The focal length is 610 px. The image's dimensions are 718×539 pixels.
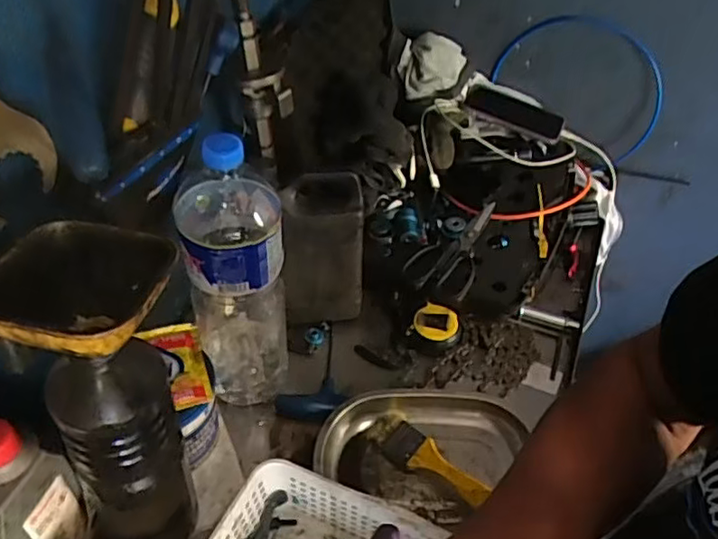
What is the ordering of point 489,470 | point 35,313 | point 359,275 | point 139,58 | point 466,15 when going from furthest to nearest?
1. point 466,15
2. point 359,275
3. point 489,470
4. point 139,58
5. point 35,313

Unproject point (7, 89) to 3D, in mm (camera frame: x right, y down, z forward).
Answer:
(-219, -113, 392)

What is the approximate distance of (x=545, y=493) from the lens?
1.149 ft

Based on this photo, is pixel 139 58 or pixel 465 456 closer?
pixel 139 58

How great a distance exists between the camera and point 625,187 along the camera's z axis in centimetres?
95.3

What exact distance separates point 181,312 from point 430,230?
1.057ft

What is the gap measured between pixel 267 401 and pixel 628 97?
64.1cm

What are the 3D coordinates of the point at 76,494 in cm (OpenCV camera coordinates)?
(-22.5, 17.9, 49.6)

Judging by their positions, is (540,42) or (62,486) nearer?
(62,486)

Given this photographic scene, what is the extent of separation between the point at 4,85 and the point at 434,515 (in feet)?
1.604

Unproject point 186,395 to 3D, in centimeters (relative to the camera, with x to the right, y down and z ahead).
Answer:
(-15.4, 11.3, 55.3)

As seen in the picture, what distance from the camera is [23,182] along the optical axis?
0.423 m

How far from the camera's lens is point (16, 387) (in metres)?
0.448

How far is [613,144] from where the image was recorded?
0.900 m

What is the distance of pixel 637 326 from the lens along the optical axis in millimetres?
1053

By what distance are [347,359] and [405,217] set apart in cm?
19.7

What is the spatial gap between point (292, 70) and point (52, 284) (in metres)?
0.394

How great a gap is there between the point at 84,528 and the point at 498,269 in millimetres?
496

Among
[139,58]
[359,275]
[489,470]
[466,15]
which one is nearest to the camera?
[139,58]

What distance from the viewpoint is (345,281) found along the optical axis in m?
0.702

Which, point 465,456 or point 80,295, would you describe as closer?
point 80,295

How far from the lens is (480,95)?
91.9cm

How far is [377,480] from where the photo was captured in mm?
598
